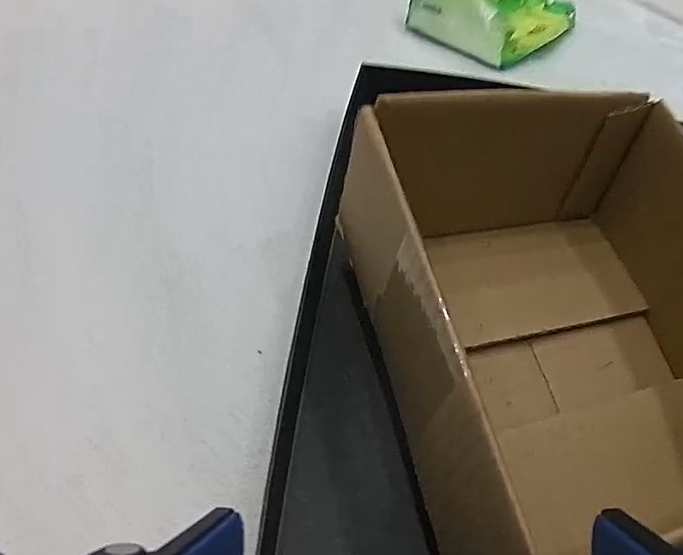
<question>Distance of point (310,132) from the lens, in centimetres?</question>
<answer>roughly 41.1 centimetres</answer>
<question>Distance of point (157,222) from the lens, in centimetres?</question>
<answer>roughly 36.4 centimetres</answer>
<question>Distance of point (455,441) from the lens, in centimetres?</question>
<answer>roughly 20.0 centimetres</answer>
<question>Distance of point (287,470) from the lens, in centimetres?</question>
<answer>roughly 26.8 centimetres</answer>
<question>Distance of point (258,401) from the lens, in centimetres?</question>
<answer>roughly 29.4 centimetres</answer>
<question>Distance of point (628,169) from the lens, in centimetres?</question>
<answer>roughly 31.2 centimetres</answer>
